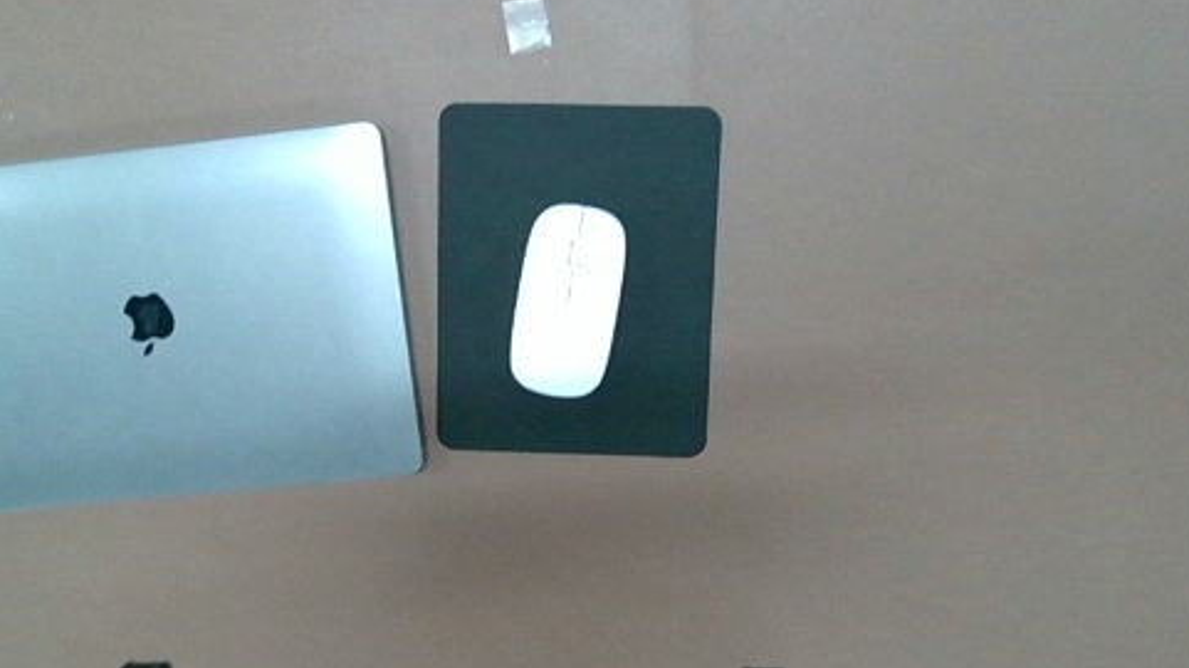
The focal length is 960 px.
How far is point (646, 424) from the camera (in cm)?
57.8
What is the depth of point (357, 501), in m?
0.596
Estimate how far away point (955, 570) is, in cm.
58.1
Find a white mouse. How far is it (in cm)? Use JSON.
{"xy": [572, 298], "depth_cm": 56.6}
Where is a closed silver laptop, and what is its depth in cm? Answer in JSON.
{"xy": [154, 320], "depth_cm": 57.2}
